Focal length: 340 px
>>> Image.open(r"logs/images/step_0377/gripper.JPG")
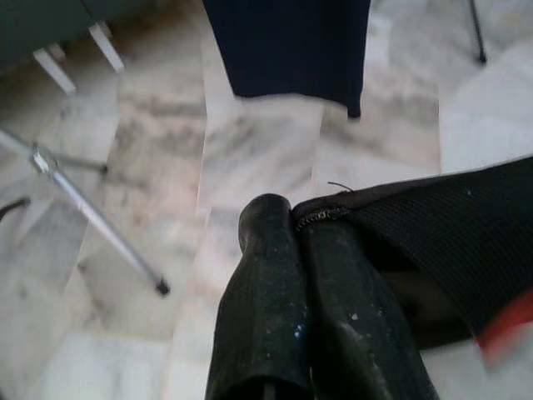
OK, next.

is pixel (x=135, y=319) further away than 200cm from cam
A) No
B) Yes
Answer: A
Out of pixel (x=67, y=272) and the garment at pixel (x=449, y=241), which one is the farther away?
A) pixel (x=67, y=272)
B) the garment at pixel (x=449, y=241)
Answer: A
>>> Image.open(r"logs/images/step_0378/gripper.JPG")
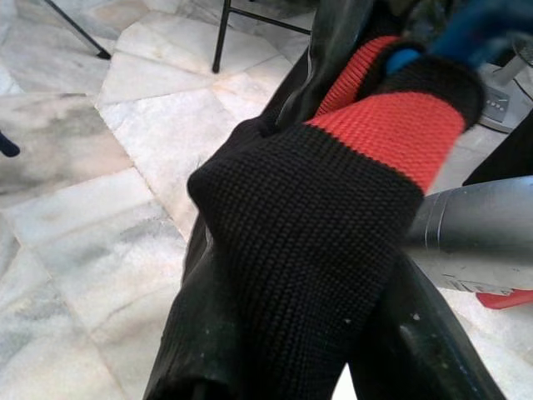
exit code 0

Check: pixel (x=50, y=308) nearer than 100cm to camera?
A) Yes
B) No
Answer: A
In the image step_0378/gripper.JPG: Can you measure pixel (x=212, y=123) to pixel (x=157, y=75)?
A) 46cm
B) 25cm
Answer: B
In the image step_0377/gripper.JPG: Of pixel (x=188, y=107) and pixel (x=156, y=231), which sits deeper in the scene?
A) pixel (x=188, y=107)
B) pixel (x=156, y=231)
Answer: A
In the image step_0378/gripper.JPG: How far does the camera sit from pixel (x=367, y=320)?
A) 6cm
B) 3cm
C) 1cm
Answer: A
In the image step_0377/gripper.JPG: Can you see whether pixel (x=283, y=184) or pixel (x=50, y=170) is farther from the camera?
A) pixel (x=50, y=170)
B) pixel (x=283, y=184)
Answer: B
